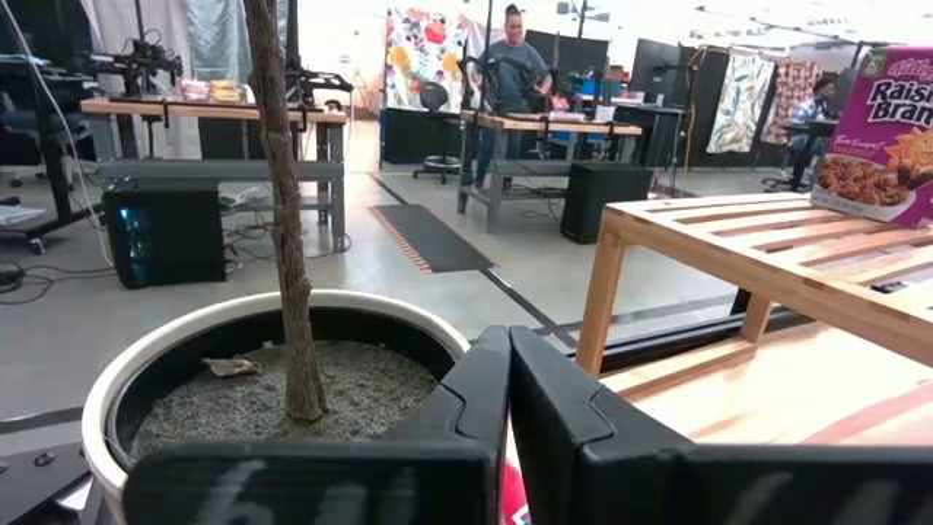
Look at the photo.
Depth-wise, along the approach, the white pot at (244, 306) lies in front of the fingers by 17.7 cm.
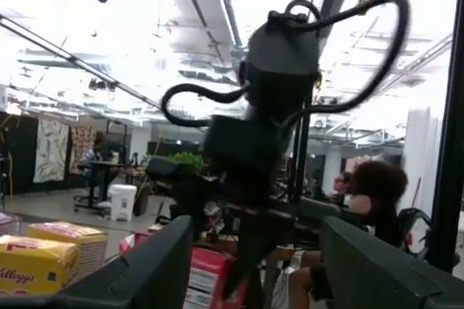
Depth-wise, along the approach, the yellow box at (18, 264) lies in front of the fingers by 11.8 cm.
